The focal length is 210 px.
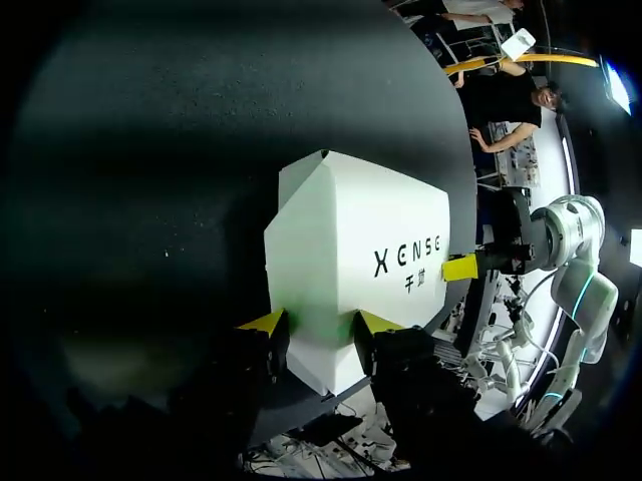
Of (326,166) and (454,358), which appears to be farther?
(454,358)

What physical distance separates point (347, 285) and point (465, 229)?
1.568 ft

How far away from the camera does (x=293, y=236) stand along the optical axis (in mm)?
100

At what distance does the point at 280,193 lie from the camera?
0.11 metres

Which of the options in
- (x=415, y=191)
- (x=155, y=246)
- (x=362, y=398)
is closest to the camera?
(x=155, y=246)

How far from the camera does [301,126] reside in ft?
0.43

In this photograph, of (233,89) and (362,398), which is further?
(362,398)

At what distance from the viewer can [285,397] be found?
132mm

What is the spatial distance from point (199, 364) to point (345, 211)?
4.77 inches

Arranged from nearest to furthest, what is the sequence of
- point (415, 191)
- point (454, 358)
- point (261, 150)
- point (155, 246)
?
point (155, 246) → point (261, 150) → point (415, 191) → point (454, 358)

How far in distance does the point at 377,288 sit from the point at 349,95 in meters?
0.16

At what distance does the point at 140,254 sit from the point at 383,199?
134 mm

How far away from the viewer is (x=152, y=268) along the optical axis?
80mm

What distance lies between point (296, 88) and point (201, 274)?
138 millimetres

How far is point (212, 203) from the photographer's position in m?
0.10

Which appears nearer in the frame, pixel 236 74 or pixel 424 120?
pixel 236 74

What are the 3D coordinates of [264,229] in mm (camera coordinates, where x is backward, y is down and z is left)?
(-121, -3, 34)

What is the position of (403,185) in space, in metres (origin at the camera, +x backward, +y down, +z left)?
(-0.134, -0.034, -0.055)

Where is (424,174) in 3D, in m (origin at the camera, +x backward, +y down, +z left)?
(-0.257, -0.083, -0.139)

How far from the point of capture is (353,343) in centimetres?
10.6

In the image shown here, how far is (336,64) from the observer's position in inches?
5.90

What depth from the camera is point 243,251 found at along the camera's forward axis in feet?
0.37

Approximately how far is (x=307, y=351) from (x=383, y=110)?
23.1cm
